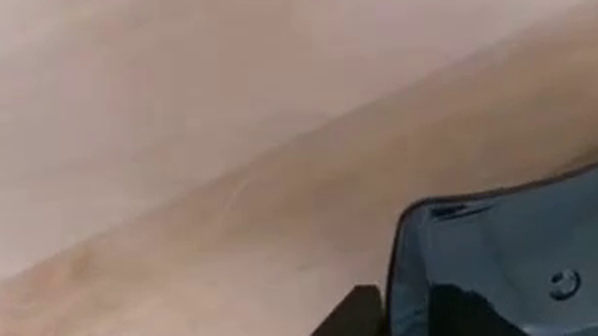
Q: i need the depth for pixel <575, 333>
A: About 11.0 centimetres
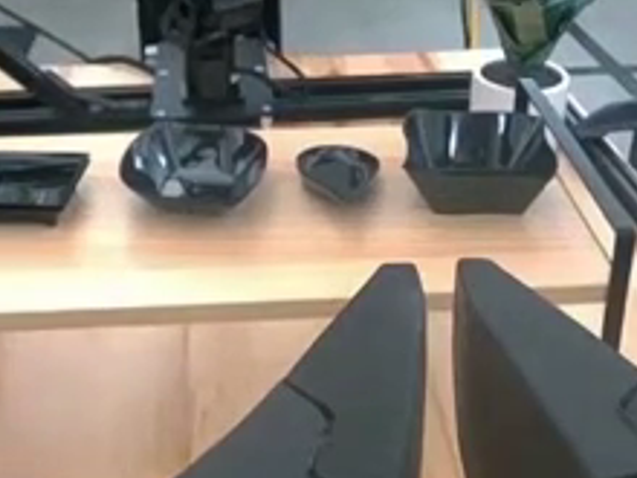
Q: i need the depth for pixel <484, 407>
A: About 9.3 centimetres
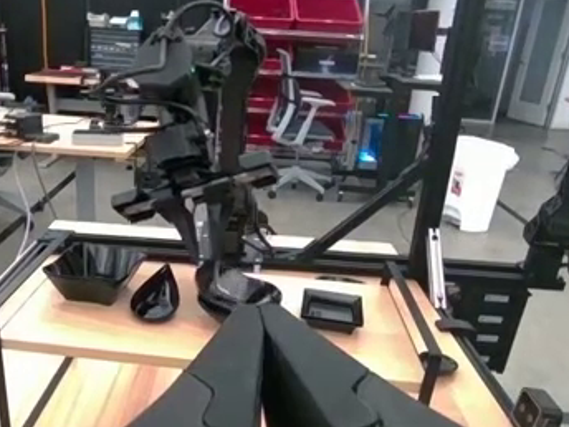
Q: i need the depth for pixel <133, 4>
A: About 374.0 centimetres
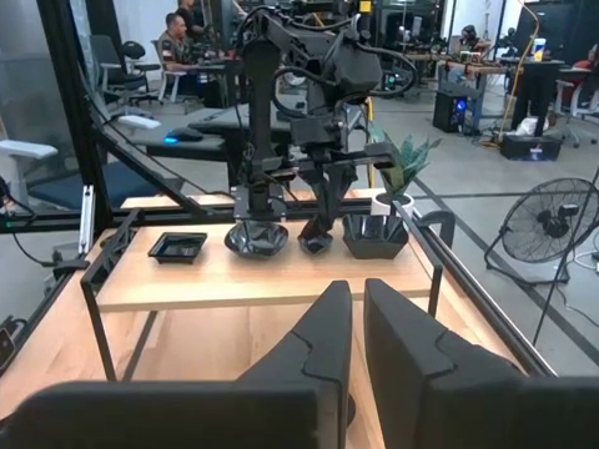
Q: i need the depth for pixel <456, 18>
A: About 509.4 centimetres
